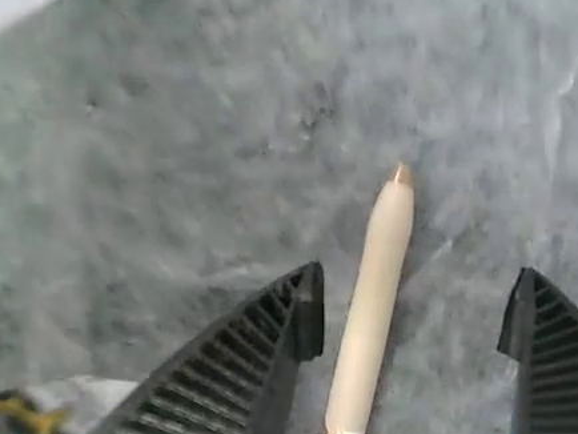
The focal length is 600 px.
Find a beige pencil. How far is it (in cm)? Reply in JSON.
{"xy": [378, 293], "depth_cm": 15.4}
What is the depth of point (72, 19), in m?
0.168
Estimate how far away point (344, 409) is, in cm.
15.1
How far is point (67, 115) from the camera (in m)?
0.165
